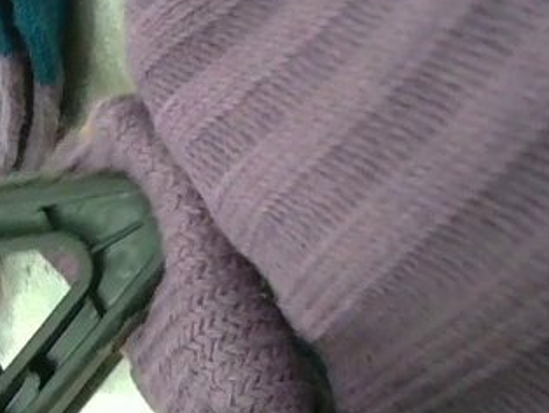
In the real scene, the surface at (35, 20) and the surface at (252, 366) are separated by 3.4 inches, point to point.
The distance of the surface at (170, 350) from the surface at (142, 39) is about 1.7 inches.
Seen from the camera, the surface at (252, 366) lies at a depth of 3.3 inches.
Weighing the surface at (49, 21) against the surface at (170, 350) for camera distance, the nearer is the surface at (170, 350).
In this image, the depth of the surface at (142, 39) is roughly 3.7 inches.
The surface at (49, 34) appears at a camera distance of 5.4 inches.
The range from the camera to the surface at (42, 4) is 5.3 inches.
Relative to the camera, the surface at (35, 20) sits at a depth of 5.2 inches.
